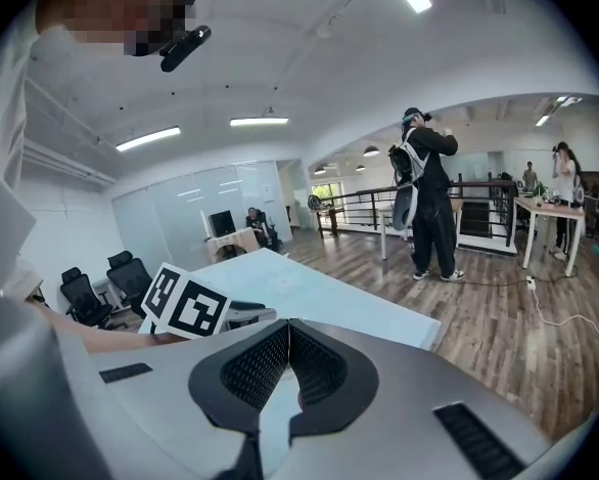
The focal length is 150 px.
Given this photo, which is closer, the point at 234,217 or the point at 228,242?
the point at 228,242

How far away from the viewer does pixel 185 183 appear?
9.222ft

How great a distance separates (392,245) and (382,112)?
2.355 m

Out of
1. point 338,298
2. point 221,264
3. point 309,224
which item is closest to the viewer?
point 338,298

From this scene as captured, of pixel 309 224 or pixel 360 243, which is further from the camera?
pixel 309 224

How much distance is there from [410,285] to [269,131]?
4.292m

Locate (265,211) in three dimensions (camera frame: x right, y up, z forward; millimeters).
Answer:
(-845, 710, 3737)

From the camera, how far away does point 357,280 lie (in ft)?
5.820

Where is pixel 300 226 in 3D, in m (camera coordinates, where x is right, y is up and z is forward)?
(0.018, 0.445, 5.155)

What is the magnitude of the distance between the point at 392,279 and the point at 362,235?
179.8cm

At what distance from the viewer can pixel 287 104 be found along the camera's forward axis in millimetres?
2926

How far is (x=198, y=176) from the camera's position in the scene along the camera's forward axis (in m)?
2.923

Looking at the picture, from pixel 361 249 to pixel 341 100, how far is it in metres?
3.075

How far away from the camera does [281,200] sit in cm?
389.2

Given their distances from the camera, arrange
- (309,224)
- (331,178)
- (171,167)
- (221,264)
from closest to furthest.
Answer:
(221,264) < (171,167) < (309,224) < (331,178)

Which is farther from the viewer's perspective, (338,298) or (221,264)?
(221,264)

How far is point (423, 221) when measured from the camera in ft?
4.170

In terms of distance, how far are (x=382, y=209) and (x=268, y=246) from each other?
2.344 metres

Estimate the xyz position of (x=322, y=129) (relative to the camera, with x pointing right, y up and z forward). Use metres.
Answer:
(0.570, 2.682, 3.287)

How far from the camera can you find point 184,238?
2.944 m

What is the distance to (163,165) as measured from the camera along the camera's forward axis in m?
2.487

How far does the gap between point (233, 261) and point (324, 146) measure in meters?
3.597

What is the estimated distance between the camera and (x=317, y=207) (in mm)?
3431
